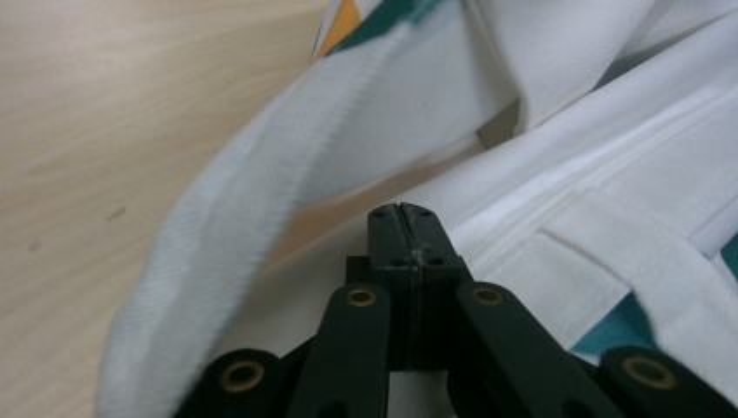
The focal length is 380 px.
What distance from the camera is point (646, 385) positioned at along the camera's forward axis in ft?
0.172

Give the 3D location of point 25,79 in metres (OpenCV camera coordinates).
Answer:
(-0.179, -0.068, 0.196)

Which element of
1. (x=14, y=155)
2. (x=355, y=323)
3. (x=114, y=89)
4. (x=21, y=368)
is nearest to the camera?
(x=355, y=323)

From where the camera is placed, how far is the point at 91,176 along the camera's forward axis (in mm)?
183

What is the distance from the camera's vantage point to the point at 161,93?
0.209 m

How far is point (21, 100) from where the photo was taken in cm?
19.1

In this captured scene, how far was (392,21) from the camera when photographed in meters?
0.111

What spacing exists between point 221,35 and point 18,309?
17.7 centimetres

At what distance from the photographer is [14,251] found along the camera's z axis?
163mm

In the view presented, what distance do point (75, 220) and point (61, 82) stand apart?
0.268ft

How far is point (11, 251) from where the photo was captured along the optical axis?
16.3 centimetres

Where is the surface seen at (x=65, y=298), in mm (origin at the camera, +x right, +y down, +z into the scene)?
(-130, 38, 160)

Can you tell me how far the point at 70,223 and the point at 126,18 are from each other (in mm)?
132

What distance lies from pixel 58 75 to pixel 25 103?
0.072 ft

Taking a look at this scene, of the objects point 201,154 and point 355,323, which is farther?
point 201,154

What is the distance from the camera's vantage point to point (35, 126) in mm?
187

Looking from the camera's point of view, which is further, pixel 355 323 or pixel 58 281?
pixel 58 281
